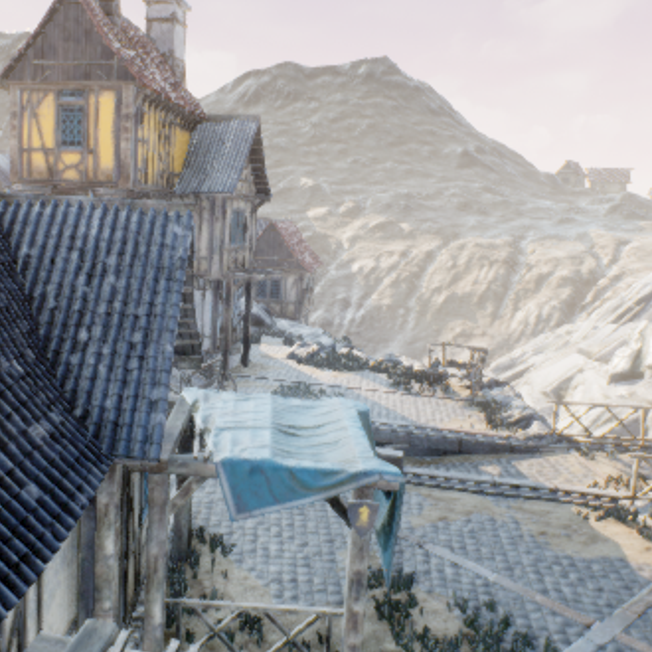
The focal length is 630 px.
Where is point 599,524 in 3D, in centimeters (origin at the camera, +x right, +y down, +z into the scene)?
(582, 426, 1508)

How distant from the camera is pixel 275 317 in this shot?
39.3 m

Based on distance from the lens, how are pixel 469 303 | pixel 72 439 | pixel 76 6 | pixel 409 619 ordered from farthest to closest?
1. pixel 469 303
2. pixel 76 6
3. pixel 409 619
4. pixel 72 439

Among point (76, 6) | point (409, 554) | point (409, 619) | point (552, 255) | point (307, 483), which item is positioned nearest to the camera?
point (307, 483)

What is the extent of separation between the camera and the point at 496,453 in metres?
19.7

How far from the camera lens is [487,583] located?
39.8ft

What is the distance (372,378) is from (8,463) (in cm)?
2120

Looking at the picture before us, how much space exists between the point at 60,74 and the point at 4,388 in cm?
1501

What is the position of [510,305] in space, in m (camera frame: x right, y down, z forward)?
(18.06, -2.38, 66.79)

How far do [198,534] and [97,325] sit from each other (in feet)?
19.4

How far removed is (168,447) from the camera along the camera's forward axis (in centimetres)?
863

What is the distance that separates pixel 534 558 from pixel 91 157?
1544 cm

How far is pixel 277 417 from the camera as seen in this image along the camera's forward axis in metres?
10.3

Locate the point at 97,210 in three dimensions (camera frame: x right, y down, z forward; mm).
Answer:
(-3443, -1749, 9015)

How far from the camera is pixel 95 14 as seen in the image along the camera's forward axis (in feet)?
57.9

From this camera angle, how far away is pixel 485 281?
70801 mm

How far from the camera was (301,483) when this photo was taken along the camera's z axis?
8484 mm

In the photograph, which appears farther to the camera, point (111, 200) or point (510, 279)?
point (510, 279)

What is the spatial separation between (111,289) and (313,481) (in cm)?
373

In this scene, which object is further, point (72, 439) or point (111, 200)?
point (111, 200)

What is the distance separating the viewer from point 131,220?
902 centimetres

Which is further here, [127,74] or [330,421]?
[127,74]

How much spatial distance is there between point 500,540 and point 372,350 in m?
48.9
